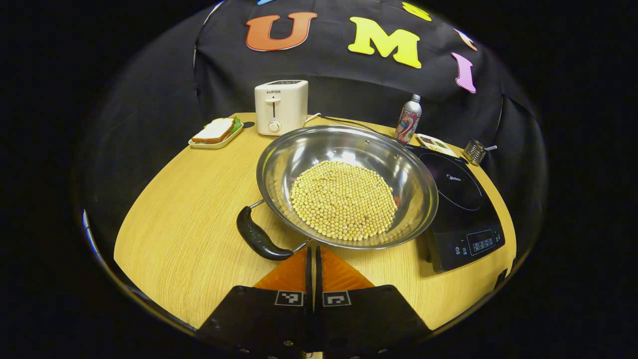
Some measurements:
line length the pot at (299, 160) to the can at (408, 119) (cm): 35.7
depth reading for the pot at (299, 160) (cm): 27.6
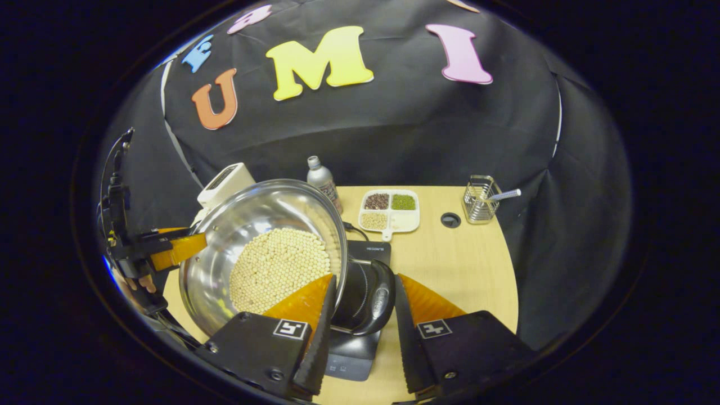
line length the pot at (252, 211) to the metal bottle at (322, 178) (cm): 19.9
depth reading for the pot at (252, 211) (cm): 26.4
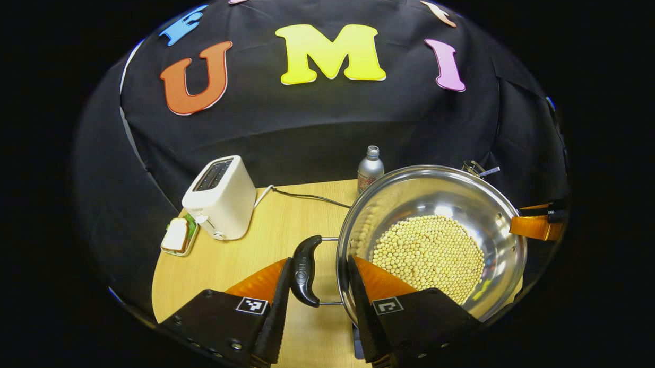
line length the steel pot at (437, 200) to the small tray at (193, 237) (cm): 57.7
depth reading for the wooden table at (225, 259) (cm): 31.9
